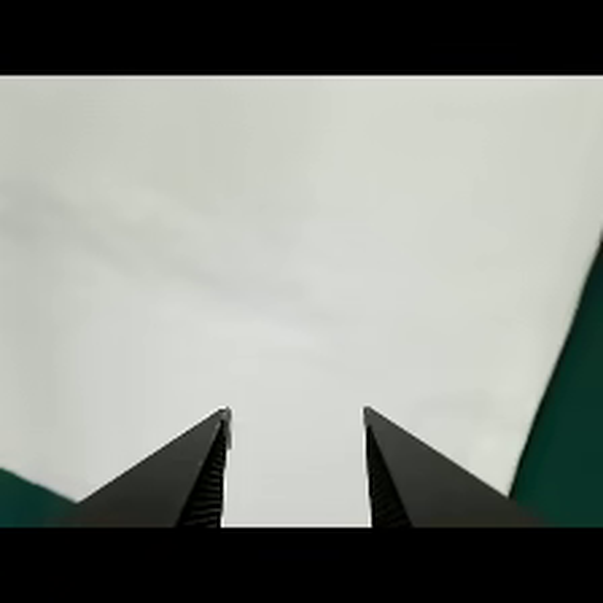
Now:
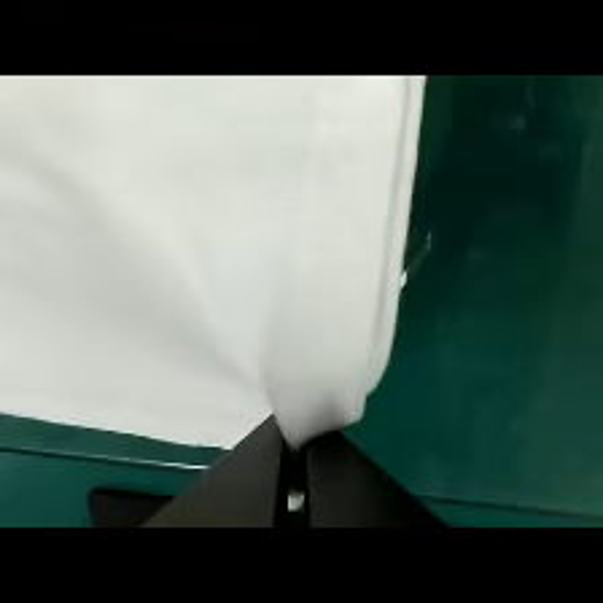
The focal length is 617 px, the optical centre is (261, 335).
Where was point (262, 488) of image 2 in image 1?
on the gripper
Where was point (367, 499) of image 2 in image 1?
on the gripper
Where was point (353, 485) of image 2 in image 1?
on the gripper
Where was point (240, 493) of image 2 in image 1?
on the gripper
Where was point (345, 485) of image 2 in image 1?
on the gripper
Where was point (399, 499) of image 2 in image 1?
on the gripper
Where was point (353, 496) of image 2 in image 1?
on the gripper
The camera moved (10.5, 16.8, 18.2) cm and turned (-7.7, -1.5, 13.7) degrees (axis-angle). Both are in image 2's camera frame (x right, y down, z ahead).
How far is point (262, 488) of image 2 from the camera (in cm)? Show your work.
In image 1: it moves with the camera, so can't triangulate
Estimated depth ~ 11.8 cm
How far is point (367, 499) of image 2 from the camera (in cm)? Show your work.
In image 1: it moves with the camera, so can't triangulate
Estimated depth ~ 11.3 cm
